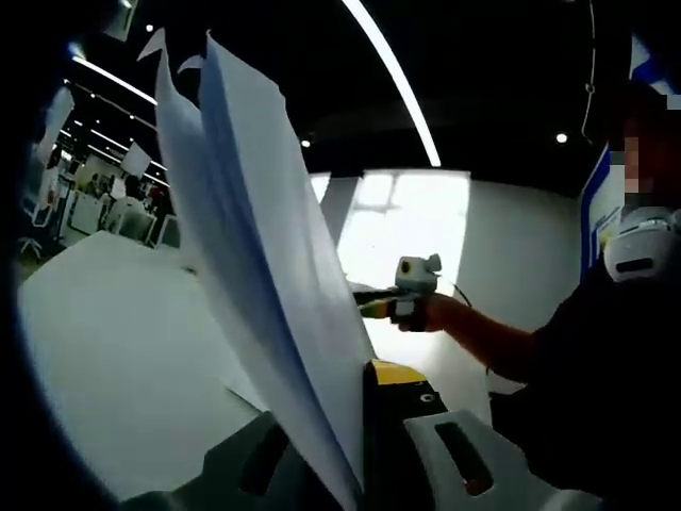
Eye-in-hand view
Operator: Is the spot at pixel column 426, row 166 nearer to the camera than the spot at pixel column 247, row 380, or the other way round? Answer in a sentence.
Robot: Depth-wise, of the spot at pixel column 247, row 380 and the spot at pixel column 426, row 166, the nearer is the spot at pixel column 247, row 380.
Operator: How far is the spot at pixel column 421, row 226 from the spot at pixel column 366, row 244? Answer in a sentence.
Robot: A string stretched from the spot at pixel column 421, row 226 to the spot at pixel column 366, row 244 would measure 0.83 m.
Operator: Could you tell me how far apart the spot at pixel column 235, row 429 and the spot at pixel column 401, row 282 really are? Answer in a sentence.
Robot: A string stretched from the spot at pixel column 235, row 429 to the spot at pixel column 401, row 282 would measure 0.36 m.
Operator: What depth does the camera see the spot at pixel column 401, row 282 at? Answer in a sentence.
Robot: Relative to the camera, the spot at pixel column 401, row 282 sits at a depth of 0.41 m.
